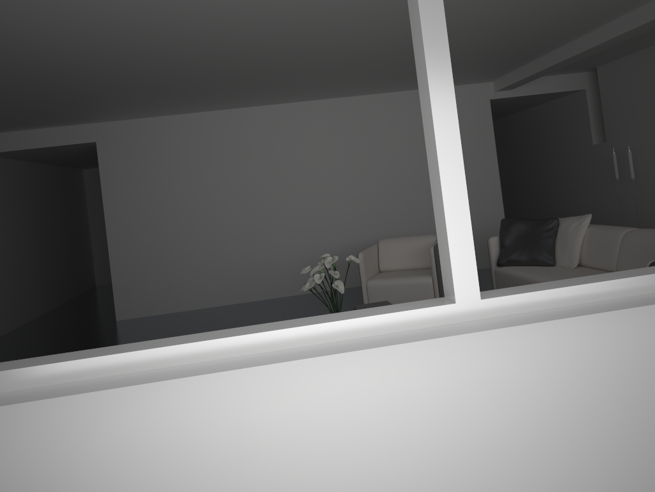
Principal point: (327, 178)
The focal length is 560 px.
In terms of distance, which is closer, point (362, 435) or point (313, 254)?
point (362, 435)

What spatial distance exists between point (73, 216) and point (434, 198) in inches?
378

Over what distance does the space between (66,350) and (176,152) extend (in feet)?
8.67

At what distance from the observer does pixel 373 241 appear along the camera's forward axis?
7452 millimetres

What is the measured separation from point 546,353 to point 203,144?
5.81 meters

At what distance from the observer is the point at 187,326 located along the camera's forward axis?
246 inches

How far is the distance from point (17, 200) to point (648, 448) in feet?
26.4

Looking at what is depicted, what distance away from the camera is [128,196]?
713 cm

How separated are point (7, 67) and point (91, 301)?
571 cm

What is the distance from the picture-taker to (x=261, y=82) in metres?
5.84

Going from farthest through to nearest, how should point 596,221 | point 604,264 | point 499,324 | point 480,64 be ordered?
point 596,221 → point 480,64 → point 604,264 → point 499,324

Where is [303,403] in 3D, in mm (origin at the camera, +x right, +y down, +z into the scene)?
(-84, 790, 1975)

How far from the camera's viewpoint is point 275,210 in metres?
7.32

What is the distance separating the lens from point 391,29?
442cm

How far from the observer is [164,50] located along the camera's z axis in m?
4.23

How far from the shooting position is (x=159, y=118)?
7.20 m

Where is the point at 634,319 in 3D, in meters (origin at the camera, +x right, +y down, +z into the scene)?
(1.16, 0.53, 2.12)

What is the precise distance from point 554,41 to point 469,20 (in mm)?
1621

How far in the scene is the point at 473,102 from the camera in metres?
7.66

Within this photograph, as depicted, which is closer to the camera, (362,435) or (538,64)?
(362,435)

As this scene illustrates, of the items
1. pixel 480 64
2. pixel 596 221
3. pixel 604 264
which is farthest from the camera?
pixel 596 221

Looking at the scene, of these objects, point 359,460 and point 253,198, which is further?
point 253,198

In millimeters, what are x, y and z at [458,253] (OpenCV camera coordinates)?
(401, 230, 1728)
